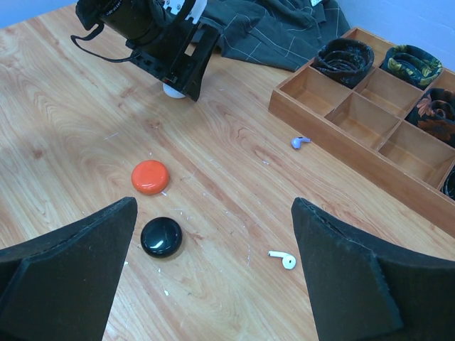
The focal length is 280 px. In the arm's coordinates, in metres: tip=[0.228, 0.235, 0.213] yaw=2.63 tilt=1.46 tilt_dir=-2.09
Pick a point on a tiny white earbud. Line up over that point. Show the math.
Tiny white earbud: pixel (284, 259)
Spot straight below the gripper: (209, 284)
Gap right in the picture ≈ 0.088 m
Gap up in the picture ≈ 0.027 m
Picture right, in the arm's axes = (cos(yaw), sin(yaw)) = (cos(2.63), sin(2.63)) = (-0.872, 0.490)
Picture up, in the arm's axes = (-sin(yaw), cos(yaw)) = (-0.490, -0.872)
Move = gap right × picture right + gap up × picture up = 0.088 × (-0.872, 0.490) + 0.027 × (-0.490, -0.872) = (-0.090, 0.020) m
New position = tip + move = (0.228, 0.235) + (-0.090, 0.020) = (0.138, 0.255) m
Length of the move = √((-0.090)² + 0.020²) = 0.092 m
Lined up already (within 0.02 m)? 0.092 ≥ 0.02, so no
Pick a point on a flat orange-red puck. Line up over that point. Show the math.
Flat orange-red puck: pixel (150, 177)
Spot straight below the gripper: (209, 284)
Gap right in the picture ≈ -0.082 m
Gap up in the picture ≈ 0.128 m
Picture right, in the arm's axes = (cos(yaw), sin(yaw)) = (cos(2.63), sin(2.63)) = (-0.872, 0.490)
Picture up, in the arm's axes = (-sin(yaw), cos(yaw)) = (-0.490, -0.872)
Move = gap right × picture right + gap up × picture up = -0.082 × (-0.872, 0.490) + 0.128 × (-0.490, -0.872) = (0.009, -0.152) m
New position = tip + move = (0.228, 0.235) + (0.009, -0.152) = (0.237, 0.083) m
Length of the move = √(0.009² + (-0.152)²) = 0.152 m
Lined up already (within 0.02 m)? 0.152 ≥ 0.02, so no
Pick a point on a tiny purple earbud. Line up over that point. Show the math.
Tiny purple earbud: pixel (298, 141)
Spot straight below the gripper: (209, 284)
Gap right in the picture ≈ 0.129 m
Gap up in the picture ≈ 0.202 m
Picture right, in the arm's axes = (cos(yaw), sin(yaw)) = (cos(2.63), sin(2.63)) = (-0.872, 0.490)
Picture up, in the arm's axes = (-sin(yaw), cos(yaw)) = (-0.490, -0.872)
Move = gap right × picture right + gap up × picture up = 0.129 × (-0.872, 0.490) + 0.202 × (-0.490, -0.872) = (-0.211, -0.113) m
New position = tip + move = (0.228, 0.235) + (-0.211, -0.113) = (0.017, 0.122) m
Length of the move = √((-0.211)² + (-0.113)²) = 0.239 m
Lined up already (within 0.02 m)? 0.239 ≥ 0.02, so no
